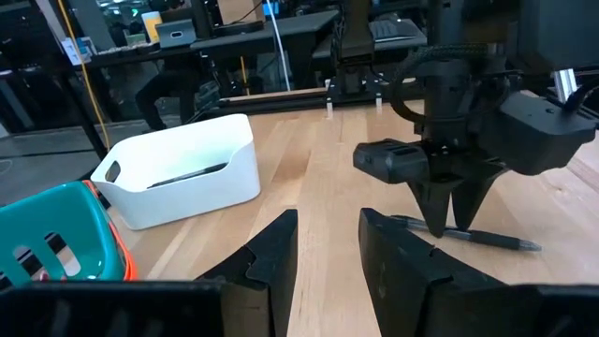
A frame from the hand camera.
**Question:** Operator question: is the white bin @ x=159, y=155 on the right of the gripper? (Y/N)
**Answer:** N.

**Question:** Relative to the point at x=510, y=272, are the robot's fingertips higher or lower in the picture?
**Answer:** Higher.

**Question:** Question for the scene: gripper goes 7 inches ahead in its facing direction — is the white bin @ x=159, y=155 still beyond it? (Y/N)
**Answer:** Y.

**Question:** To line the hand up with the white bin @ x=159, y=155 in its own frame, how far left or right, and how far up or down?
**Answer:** Left 9.2 inches, down 3.2 inches.

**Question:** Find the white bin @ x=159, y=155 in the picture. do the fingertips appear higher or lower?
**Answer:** Lower.

